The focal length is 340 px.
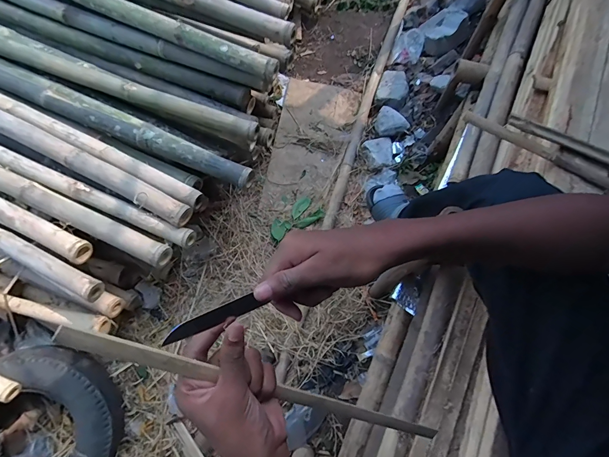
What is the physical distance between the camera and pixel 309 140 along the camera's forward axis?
1575 mm

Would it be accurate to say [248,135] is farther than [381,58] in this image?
No

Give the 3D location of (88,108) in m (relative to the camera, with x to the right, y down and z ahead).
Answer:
(-0.781, -0.436, 1.218)

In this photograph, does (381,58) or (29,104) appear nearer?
(29,104)

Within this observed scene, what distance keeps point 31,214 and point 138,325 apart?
553mm

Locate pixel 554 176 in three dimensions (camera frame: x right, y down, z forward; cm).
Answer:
(45.8, -9.4, 61.6)

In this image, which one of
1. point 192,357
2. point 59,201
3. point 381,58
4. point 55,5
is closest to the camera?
point 192,357

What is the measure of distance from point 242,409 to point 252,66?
1160 millimetres

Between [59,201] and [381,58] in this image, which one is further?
[381,58]

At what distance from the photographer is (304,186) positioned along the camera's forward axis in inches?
59.52

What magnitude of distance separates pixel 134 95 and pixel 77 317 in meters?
0.82

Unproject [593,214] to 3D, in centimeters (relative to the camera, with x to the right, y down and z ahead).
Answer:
(26.2, -1.2, 30.5)

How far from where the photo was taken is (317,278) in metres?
0.27

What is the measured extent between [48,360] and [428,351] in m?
1.22

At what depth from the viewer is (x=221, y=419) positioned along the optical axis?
0.857 ft

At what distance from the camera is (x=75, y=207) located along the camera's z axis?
3.520ft

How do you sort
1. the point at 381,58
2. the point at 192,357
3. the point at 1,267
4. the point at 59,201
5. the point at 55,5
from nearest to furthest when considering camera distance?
the point at 192,357, the point at 59,201, the point at 1,267, the point at 55,5, the point at 381,58

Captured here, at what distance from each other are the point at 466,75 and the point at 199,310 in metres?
1.28

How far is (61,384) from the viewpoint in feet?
3.70

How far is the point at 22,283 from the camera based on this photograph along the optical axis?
1217 mm

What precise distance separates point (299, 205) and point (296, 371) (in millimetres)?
675

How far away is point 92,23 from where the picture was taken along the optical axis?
1.33 metres

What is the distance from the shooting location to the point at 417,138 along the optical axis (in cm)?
158.1
